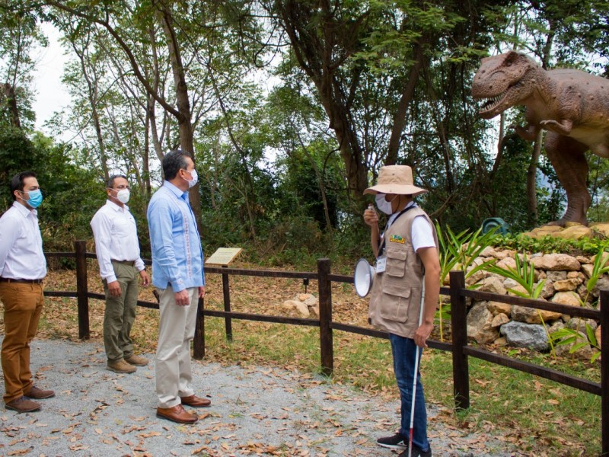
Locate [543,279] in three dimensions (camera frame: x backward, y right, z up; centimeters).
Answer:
(-705, 294, -62)

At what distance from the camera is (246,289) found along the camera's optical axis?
443 inches

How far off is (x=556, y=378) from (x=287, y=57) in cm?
1197

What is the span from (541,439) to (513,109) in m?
12.4

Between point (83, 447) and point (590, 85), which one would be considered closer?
point (83, 447)

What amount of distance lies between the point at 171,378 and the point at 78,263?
3114 mm

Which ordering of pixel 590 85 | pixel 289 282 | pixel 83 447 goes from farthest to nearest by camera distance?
pixel 289 282 → pixel 590 85 → pixel 83 447

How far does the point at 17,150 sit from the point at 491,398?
1272 centimetres

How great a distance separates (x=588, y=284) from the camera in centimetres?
646

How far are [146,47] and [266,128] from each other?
4.45 meters

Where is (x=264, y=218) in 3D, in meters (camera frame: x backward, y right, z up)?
(-15.12, -1.05, 0.25)

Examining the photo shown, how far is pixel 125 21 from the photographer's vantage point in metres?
16.8

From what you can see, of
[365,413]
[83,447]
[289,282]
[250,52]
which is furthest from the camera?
[250,52]

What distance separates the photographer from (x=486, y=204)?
42.4 ft

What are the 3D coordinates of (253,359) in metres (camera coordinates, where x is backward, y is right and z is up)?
(-6.27, -0.55, -1.43)

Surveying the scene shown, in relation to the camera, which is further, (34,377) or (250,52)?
(250,52)

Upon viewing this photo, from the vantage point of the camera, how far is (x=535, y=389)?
5414 millimetres

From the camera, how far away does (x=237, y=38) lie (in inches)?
539

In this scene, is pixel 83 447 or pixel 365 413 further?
pixel 365 413

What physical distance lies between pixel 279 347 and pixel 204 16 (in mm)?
8424

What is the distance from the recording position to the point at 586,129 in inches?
303

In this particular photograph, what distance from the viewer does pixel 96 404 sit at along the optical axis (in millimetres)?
4789

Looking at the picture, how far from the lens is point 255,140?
16.0m
